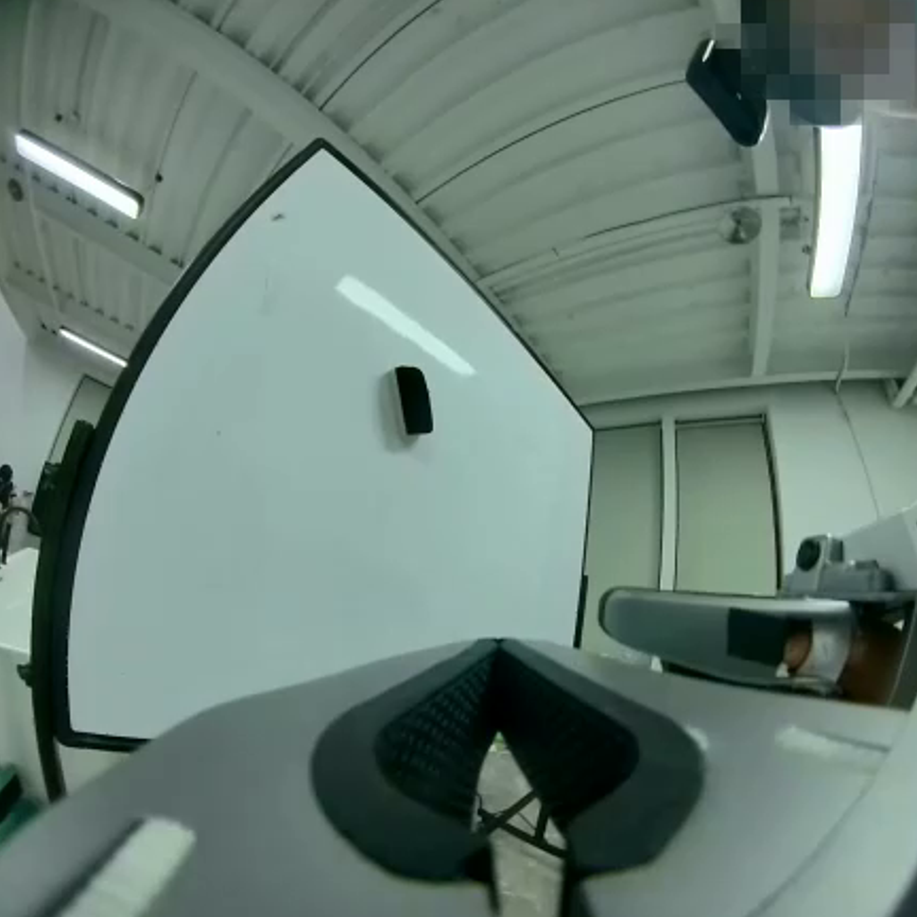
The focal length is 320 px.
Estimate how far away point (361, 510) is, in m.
0.413
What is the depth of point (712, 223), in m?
1.080
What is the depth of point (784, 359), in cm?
174.1
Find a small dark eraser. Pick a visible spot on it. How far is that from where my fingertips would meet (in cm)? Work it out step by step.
Where the fingertips would meet: at (526, 635), depth ≈ 11.0 cm
Small dark eraser: at (412, 400), depth ≈ 44.7 cm
Forward = object depth - fingertip depth = 44.7 - 11.0 = 33.7 cm
Right of the fingertips ≈ -14.0 cm
Down from the fingertips ≈ -18.2 cm
Distance = √(forward² + right² + down²) = √(33.7² + (-14.0)² + (-18.2)²) = 40.8 cm
